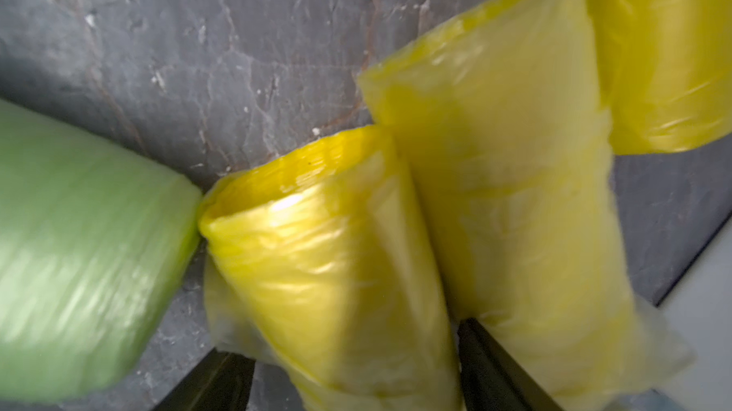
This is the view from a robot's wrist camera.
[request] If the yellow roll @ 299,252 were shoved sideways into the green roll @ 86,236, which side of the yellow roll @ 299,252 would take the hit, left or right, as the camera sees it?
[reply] left
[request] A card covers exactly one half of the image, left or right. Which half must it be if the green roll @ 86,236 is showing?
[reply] right
